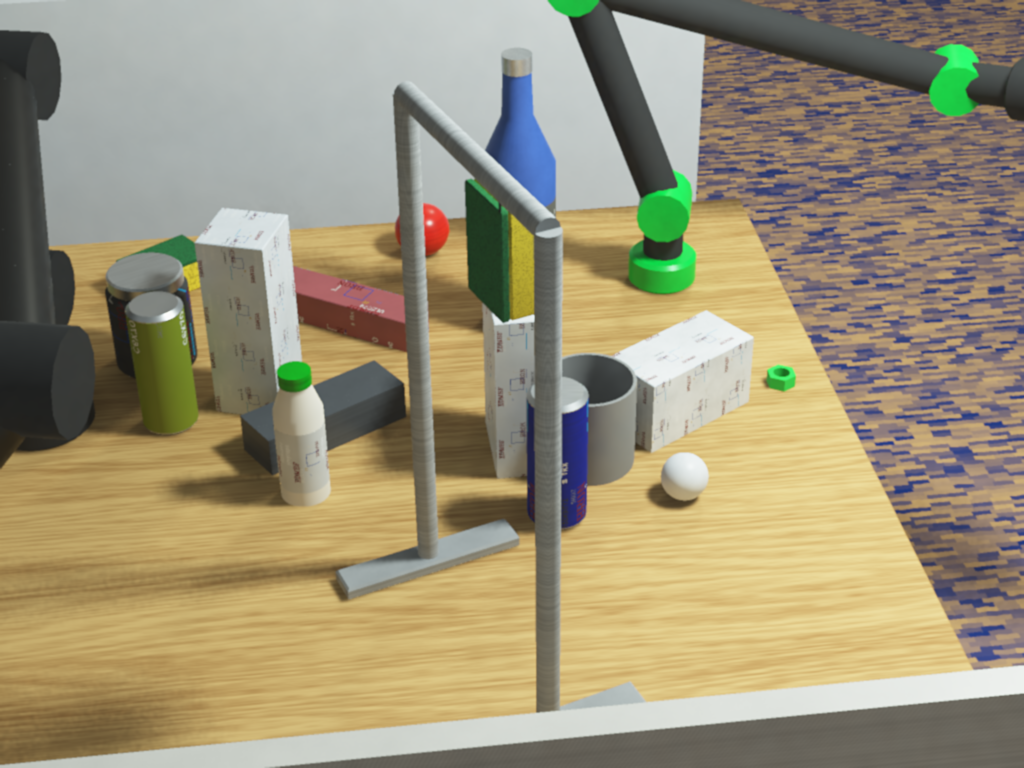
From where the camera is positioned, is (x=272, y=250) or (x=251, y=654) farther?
(x=272, y=250)

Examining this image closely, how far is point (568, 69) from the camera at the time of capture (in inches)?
86.21

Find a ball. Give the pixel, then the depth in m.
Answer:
(684, 476), 1.518 m

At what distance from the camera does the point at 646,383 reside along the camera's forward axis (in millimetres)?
1569

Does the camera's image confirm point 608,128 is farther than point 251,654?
Yes

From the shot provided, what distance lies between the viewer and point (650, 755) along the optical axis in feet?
2.982

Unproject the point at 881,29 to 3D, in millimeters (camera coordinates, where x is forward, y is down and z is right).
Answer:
(4091, -850, 886)

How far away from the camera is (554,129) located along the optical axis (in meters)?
2.235

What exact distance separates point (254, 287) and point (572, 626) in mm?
441

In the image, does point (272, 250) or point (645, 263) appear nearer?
point (272, 250)

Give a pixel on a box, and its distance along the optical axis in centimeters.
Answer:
[507, 390], 152.0 centimeters

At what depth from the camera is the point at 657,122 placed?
2.247 m

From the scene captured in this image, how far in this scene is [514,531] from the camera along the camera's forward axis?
58.85 inches

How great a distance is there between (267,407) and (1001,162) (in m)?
2.317

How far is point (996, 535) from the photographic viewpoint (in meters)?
2.512

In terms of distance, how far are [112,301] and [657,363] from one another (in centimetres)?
53.6

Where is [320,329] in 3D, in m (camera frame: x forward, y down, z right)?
(1.792, -0.057, -0.201)

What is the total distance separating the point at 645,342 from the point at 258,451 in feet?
1.243

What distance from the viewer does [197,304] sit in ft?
6.026
